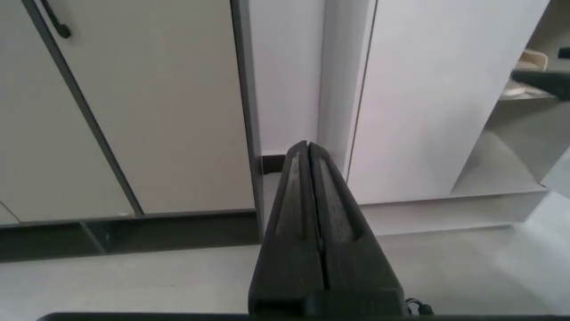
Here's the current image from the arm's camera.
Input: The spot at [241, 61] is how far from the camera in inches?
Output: Maybe 13.5 in.
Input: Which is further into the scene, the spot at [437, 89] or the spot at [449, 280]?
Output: My answer is the spot at [449, 280].
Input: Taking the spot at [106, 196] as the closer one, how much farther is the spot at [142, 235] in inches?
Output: Roughly 4.1 in.
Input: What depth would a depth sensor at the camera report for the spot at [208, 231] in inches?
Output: Roughly 21.6 in from the viewpoint.
